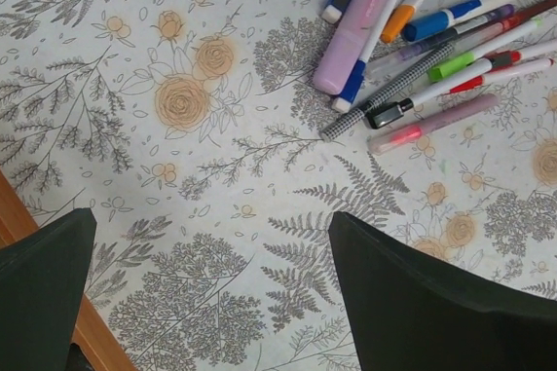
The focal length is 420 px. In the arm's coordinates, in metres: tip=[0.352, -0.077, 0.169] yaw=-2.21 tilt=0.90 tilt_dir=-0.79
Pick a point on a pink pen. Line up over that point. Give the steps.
Pink pen: at (407, 134)
Spot straight below the gripper: (176, 191)
Offset right in the image ≈ 0.179 m
Offset up in the image ≈ 0.044 m
Image right, in the arm's axes = (cos(yaw), sin(yaw)) = (cos(-2.21), sin(-2.21)) = (-0.597, -0.803)
Image up, in the arm's axes = (-sin(yaw), cos(yaw)) = (0.803, -0.597)
Move = offset right × image right + offset up × image up = 0.179 × (-0.597, -0.803) + 0.044 × (0.803, -0.597) = (-0.072, -0.170) m
Goal = tip + move = (0.352, -0.077) + (-0.072, -0.170) = (0.280, -0.247) m
Length of the move = √((-0.072)² + (-0.170)²) = 0.185 m
Lined up to begin with (within 0.02 m)? 0.185 ≥ 0.02, so no
